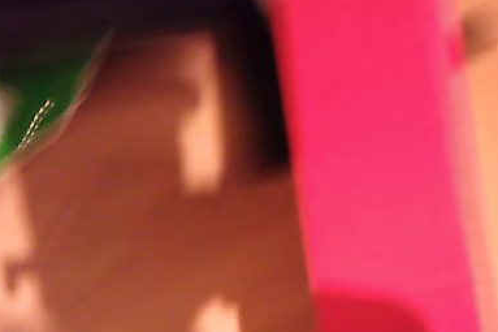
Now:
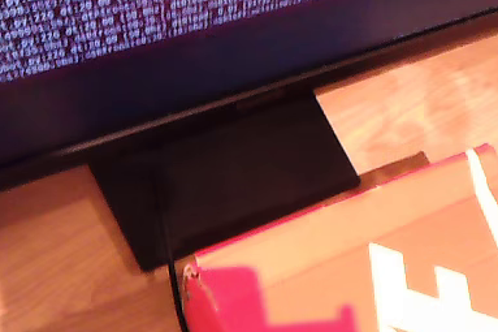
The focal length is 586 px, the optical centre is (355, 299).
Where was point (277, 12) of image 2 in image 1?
out of view
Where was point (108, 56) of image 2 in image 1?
out of view
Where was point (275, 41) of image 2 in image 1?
out of view
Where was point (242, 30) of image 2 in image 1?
out of view
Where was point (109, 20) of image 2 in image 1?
out of view
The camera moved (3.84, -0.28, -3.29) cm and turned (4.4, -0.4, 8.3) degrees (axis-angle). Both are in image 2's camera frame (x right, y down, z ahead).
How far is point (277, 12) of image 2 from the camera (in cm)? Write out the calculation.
In image 1: out of view, so can't triangulate
Estimated depth ≈ 29.8 cm
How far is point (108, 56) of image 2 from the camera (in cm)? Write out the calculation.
In image 1: out of view, so can't triangulate
Estimated depth ≈ 26.6 cm
